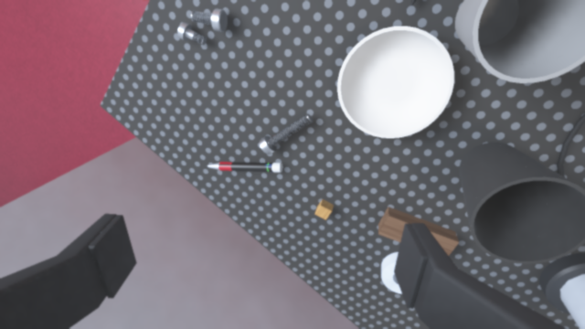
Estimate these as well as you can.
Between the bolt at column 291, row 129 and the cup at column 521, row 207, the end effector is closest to the bolt.
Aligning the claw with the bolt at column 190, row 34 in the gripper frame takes 5 in to the left and 2 in up.
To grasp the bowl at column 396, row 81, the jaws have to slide right.
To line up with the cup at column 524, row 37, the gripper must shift right.
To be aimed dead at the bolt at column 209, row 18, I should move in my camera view up.
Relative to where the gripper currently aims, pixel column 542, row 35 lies 8 in to the right and 2 in up.
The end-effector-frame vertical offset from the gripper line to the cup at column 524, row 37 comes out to 2 in up.
